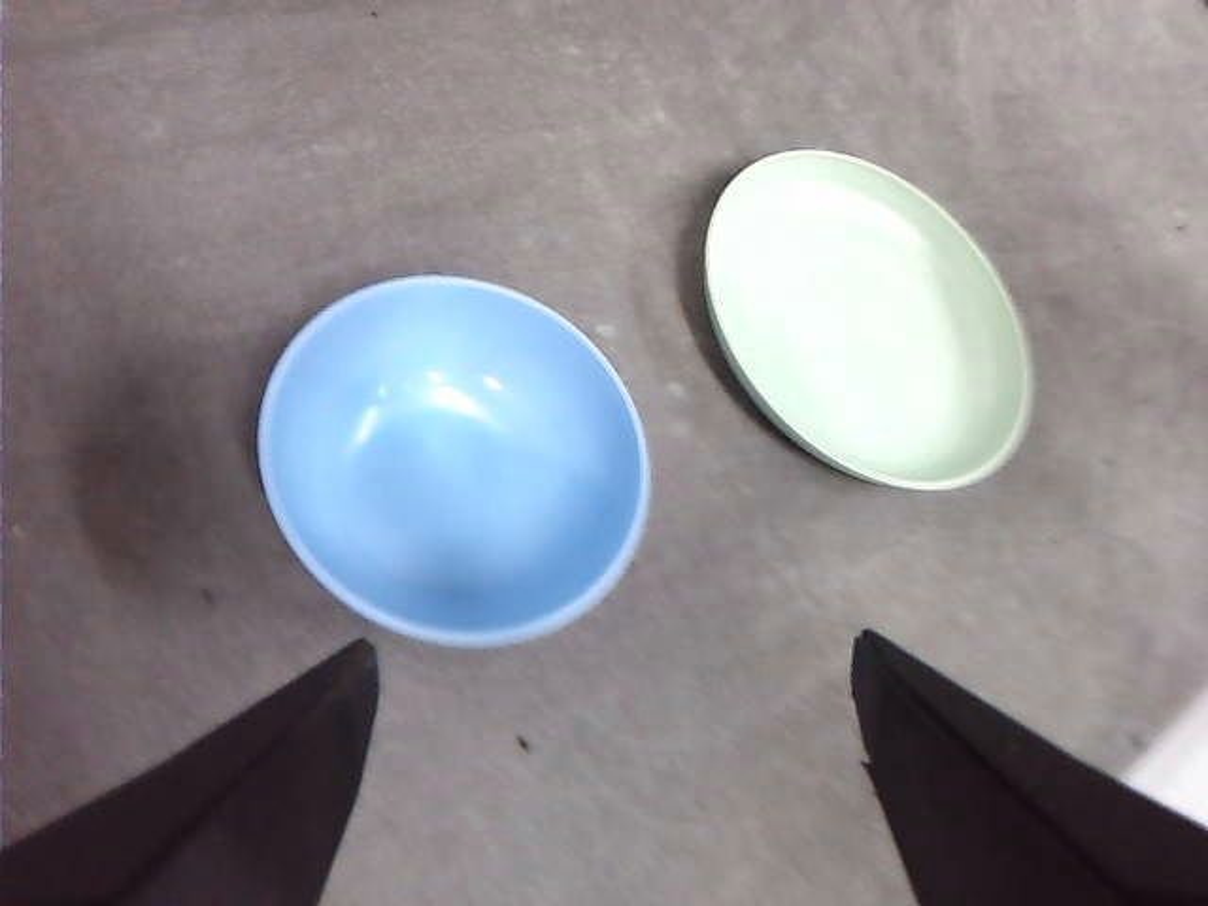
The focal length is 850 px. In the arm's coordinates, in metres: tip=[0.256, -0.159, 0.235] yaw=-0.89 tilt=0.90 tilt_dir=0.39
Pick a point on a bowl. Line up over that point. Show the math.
Bowl: pixel (452, 461)
Going straight down, the gripper lands at: (418, 813)
Error right in the image ~ -0.002 m
Error up in the image ~ 0.129 m
Image right, in the arm's axes = (cos(yaw), sin(yaw)) = (cos(-0.89), sin(-0.89)) = (0.629, -0.777)
Image up, in the arm's axes = (-sin(yaw), cos(yaw)) = (0.777, 0.629)
Move = error right * image right + error up * image up = -0.002 * (0.629, -0.777) + 0.129 * (0.777, 0.629) = (0.099, 0.083) m
Goal = tip + move = (0.256, -0.159) + (0.099, 0.083) = (0.355, -0.076) m
Length of the move = sqrt(0.099**2 + 0.083**2) = 0.129 m
Lined up before the move (within 0.02 m)? 0.129 >= 0.02, so no
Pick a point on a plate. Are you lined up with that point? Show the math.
Plate: pixel (871, 318)
Going straight down, the gripper lands at: (418, 813)
Error right in the image ~ 0.219 m
Error up in the image ~ 0.260 m
Image right, in the arm's axes = (cos(yaw), sin(yaw)) = (cos(-0.89), sin(-0.89)) = (0.629, -0.777)
Image up, in the arm's axes = (-sin(yaw), cos(yaw)) = (0.777, 0.629)
Move = error right * image right + error up * image up = 0.219 * (0.629, -0.777) + 0.260 * (0.777, 0.629) = (0.340, -0.007) m
Goal = tip + move = (0.256, -0.159) + (0.340, -0.007) = (0.596, -0.166) m
Length of the move = sqrt(0.340**2 + (-0.007)**2) = 0.340 m
Lined up (within 0.02 m)? 0.340 >= 0.02, so no
